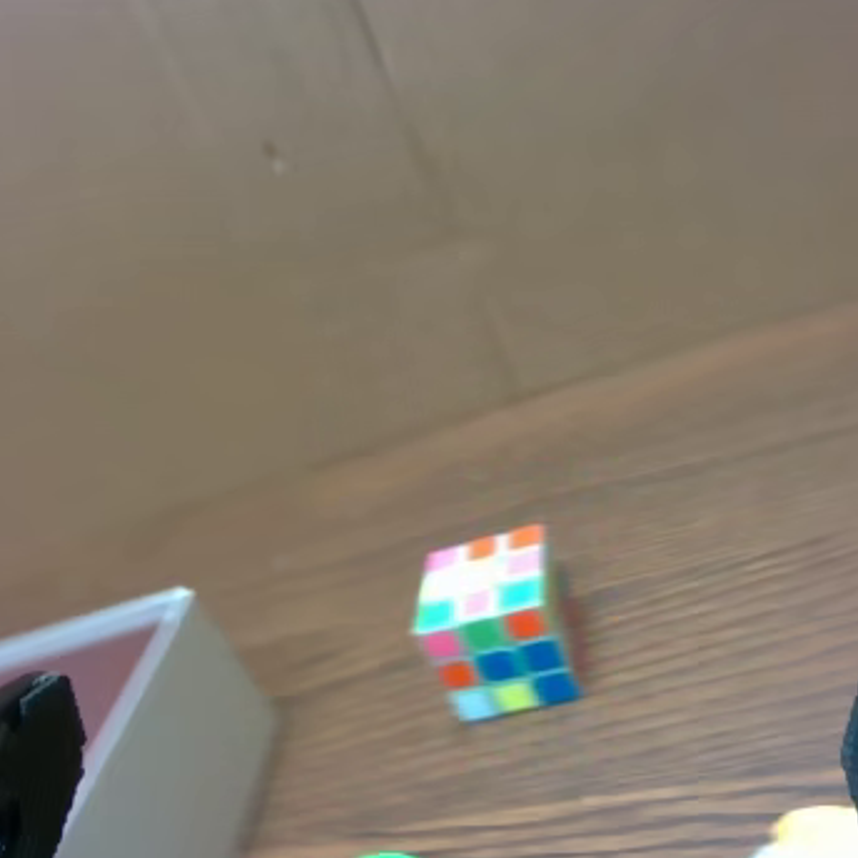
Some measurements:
How far apart are the fingertips and the multicoloured puzzle cube? Answer: approximately 240 mm
